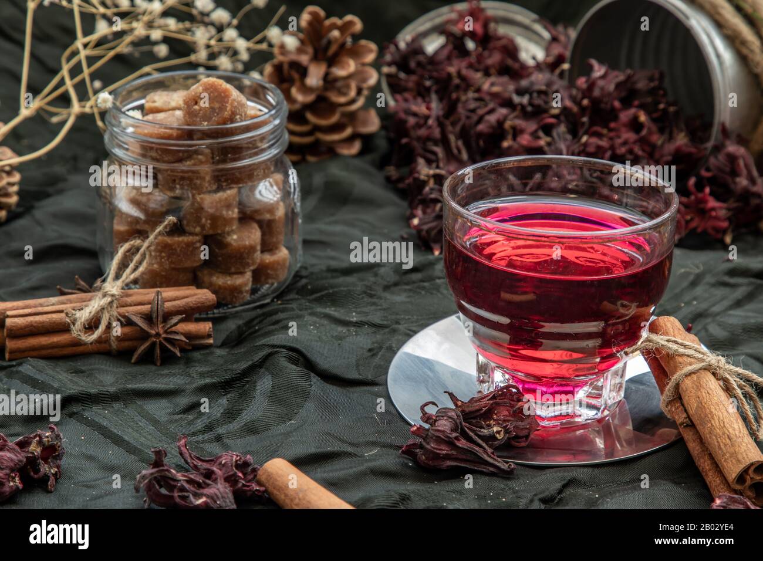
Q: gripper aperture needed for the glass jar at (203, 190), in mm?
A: 94
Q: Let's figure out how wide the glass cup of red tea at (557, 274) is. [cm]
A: 9.2
